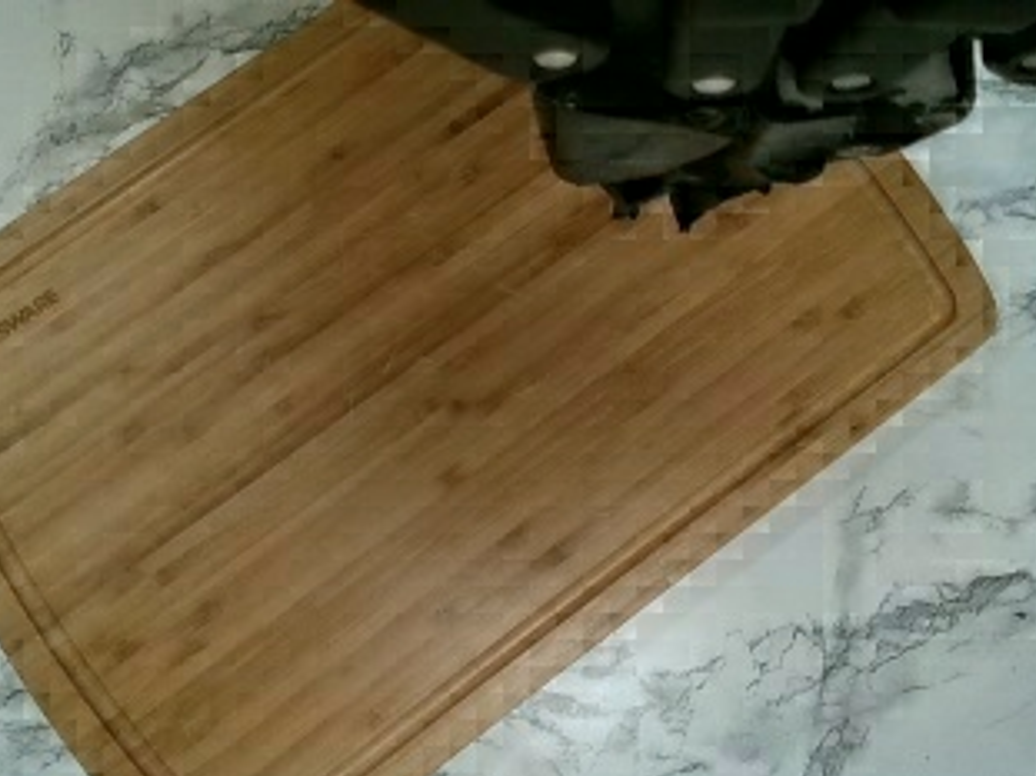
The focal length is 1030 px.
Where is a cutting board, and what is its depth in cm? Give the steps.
Location: (424, 434)
Edges: (227, 78), (608, 628)
Size in pixels = sqrt((608 - 227)^2 + (628 - 78)^2) = 669 px
True size: about 29.3 cm
Distance from the camera = focal length * true size / size in pixels = 1030 * 29.3 / 669 = 45.1 cm
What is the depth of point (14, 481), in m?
0.43
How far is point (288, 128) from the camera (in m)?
0.46
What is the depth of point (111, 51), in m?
0.49
